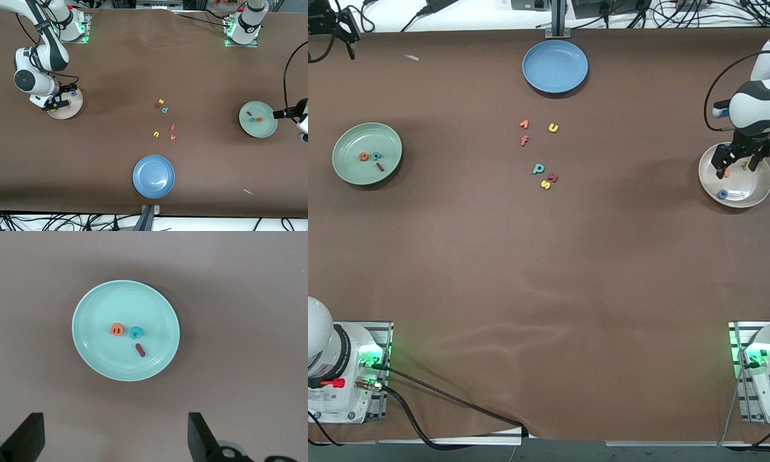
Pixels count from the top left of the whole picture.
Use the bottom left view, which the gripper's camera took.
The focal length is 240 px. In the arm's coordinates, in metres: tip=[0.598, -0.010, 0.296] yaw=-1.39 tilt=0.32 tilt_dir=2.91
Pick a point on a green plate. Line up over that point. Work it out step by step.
Green plate: at (104, 348)
Going straight down, the gripper lands at: (147, 299)
Error right in the image ≈ -0.083 m
Error up in the image ≈ -0.100 m
Image right, in the arm's axes = (cos(yaw), sin(yaw)) = (cos(-1.39), sin(-1.39)) = (0.180, -0.984)
Image up, in the arm's axes = (-sin(yaw), cos(yaw)) = (0.984, 0.180)
Move = error right × image right + error up × image up = -0.083 × (0.180, -0.984) + (-0.100) × (0.984, 0.180) = (-0.113, 0.064) m
Goal = tip + move = (0.598, -0.010) + (-0.113, 0.064) = (0.485, 0.054) m
Distance to move = √((-0.113)² + 0.064²) = 0.130 m
Already lined up (within 0.02 m)? 0.130 ≥ 0.02, so no
